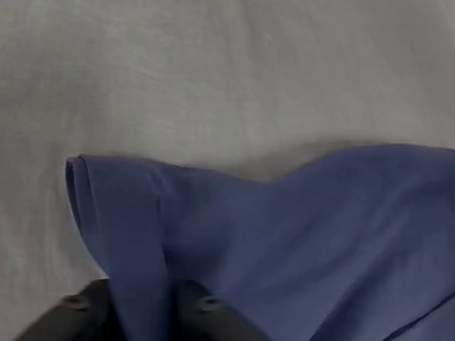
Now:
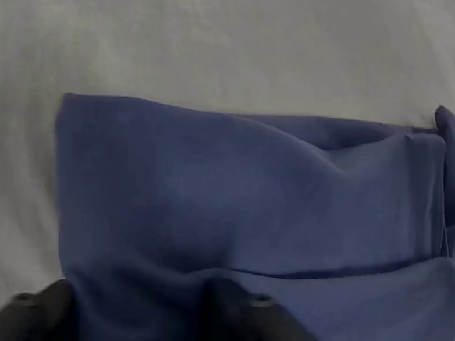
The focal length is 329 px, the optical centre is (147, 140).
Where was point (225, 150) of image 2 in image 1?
[412, 171]
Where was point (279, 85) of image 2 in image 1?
[421, 126]
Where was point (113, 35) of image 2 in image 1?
[346, 79]
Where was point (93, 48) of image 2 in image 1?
[339, 88]
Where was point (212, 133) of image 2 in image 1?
[406, 159]
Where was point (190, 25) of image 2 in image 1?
[377, 76]
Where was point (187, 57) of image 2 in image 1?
[381, 101]
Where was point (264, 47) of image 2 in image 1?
[411, 95]
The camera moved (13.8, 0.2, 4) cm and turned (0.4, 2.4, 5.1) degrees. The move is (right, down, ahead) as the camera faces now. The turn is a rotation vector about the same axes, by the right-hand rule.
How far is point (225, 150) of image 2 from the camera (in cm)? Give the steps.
Match in image 1: (412, 171)
Lens distortion: too large to triangulate
Estimated depth ≈ 14.3 cm
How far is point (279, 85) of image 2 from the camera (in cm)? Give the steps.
Match in image 1: (421, 126)
Lens distortion: too large to triangulate
Estimated depth ≈ 18.0 cm
